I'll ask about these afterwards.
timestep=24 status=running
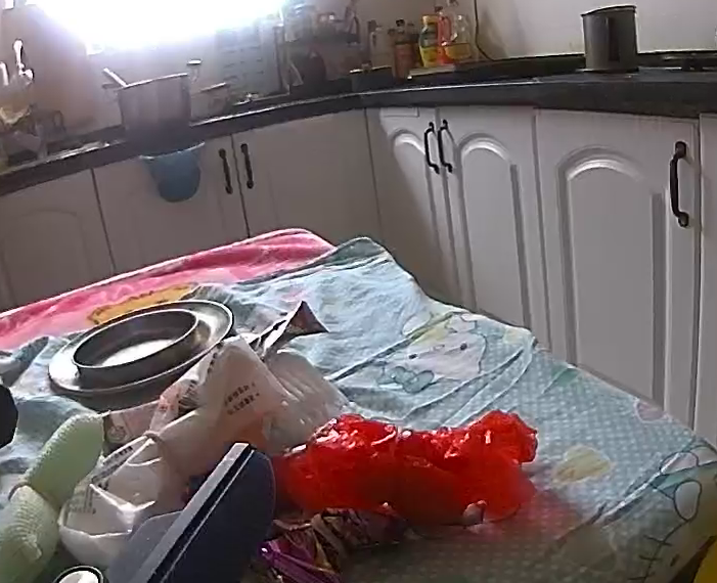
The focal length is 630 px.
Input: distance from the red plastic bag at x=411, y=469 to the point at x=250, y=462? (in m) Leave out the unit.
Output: 0.19
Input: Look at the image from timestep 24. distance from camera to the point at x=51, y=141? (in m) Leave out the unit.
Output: 1.96
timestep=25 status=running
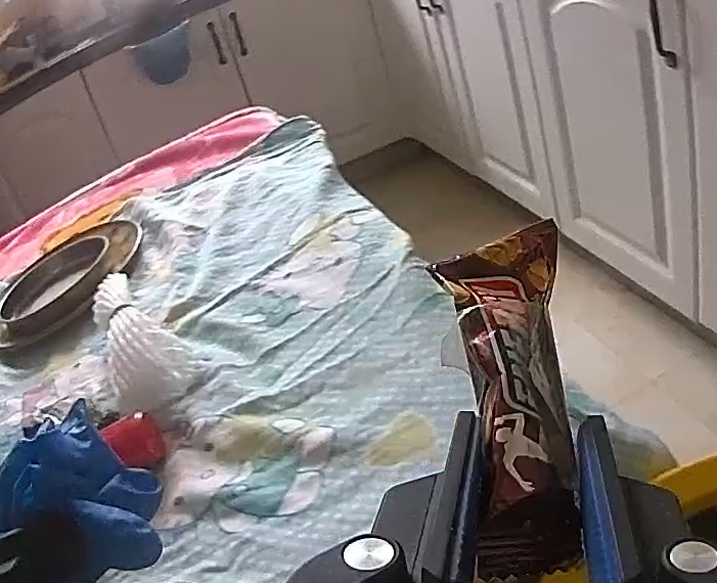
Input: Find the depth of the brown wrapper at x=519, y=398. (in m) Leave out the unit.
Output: 0.11
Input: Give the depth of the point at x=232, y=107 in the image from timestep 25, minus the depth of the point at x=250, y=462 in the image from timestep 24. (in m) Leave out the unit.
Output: 1.57
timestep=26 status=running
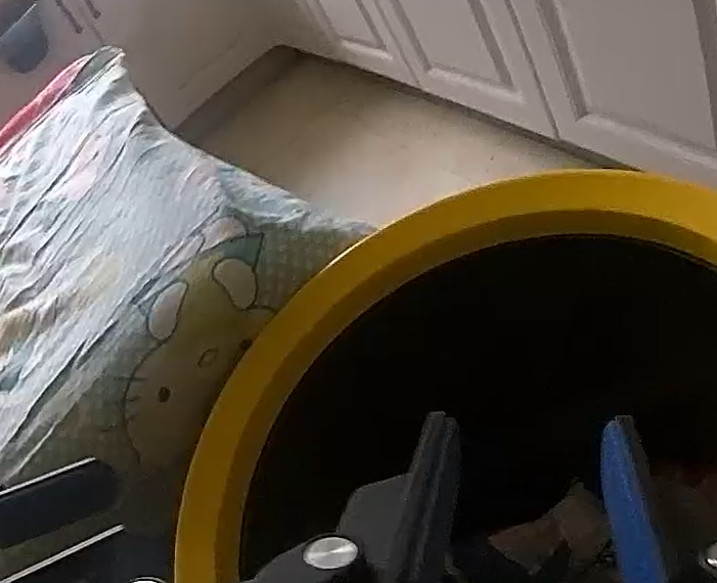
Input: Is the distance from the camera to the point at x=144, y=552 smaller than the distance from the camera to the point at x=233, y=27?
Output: yep
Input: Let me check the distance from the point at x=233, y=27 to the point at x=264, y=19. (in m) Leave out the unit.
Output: 0.09
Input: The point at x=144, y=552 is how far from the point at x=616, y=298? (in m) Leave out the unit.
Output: 0.26
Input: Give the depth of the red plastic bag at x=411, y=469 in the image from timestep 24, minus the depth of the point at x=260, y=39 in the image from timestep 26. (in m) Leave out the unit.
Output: -1.50
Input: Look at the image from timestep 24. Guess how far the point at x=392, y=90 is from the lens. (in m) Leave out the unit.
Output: 1.61
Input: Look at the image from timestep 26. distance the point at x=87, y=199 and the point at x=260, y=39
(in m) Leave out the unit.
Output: 1.56
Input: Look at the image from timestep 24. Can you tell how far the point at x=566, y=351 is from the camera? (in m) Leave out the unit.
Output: 1.22
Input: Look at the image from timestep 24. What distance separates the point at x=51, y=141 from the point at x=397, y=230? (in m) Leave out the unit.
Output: 1.26
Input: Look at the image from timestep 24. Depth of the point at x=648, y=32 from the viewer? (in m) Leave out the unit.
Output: 1.41
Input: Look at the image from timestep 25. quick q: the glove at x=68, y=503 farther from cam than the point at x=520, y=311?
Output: yep
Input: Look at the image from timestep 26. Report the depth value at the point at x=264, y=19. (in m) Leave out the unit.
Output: 1.74
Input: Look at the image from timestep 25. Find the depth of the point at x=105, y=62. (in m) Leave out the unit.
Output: 1.54
